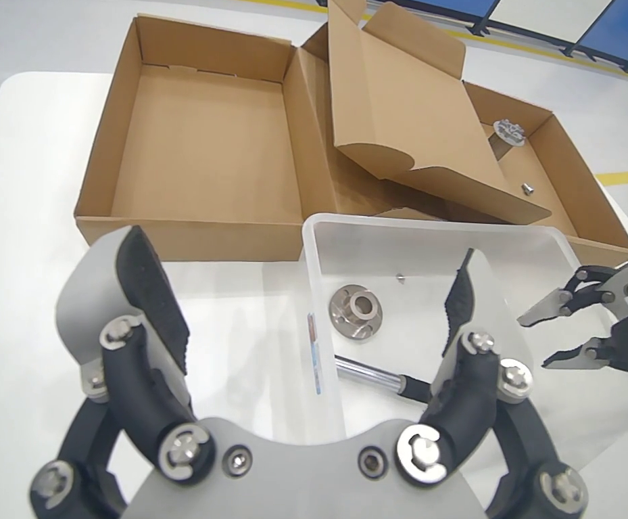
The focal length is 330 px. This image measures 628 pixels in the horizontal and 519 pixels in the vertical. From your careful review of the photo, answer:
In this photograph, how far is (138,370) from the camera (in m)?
0.072

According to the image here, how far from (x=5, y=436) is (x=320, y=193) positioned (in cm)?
33.7

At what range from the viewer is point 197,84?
430 mm

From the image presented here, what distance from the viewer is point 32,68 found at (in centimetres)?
108.4

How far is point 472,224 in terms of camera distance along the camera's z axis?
1.075 feet

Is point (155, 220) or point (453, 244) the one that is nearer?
point (155, 220)

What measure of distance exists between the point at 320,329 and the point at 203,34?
41.7 cm

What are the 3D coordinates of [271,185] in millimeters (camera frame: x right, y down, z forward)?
(-52, -91, 394)

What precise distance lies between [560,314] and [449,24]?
286.1 cm

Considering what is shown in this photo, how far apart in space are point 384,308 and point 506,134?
36.7 cm

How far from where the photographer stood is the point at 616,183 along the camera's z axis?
6.391 ft

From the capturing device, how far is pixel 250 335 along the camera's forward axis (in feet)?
0.996

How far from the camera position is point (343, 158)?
35.2 centimetres

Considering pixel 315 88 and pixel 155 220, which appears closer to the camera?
pixel 155 220

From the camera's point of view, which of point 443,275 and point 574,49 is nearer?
point 443,275

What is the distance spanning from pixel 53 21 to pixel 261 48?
152.9 centimetres

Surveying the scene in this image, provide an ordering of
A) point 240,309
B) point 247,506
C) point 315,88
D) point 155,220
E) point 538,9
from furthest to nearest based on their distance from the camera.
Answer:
point 538,9, point 315,88, point 240,309, point 155,220, point 247,506

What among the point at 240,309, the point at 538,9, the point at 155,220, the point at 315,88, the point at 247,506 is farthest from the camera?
the point at 538,9

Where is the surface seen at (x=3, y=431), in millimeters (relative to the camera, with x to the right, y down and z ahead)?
(-230, 129, 217)

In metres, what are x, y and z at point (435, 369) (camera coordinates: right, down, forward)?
(0.125, 0.114, 0.347)

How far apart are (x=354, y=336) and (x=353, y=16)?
44.9 cm

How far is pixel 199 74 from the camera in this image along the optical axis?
44.0cm

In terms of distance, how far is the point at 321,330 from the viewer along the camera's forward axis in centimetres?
22.7
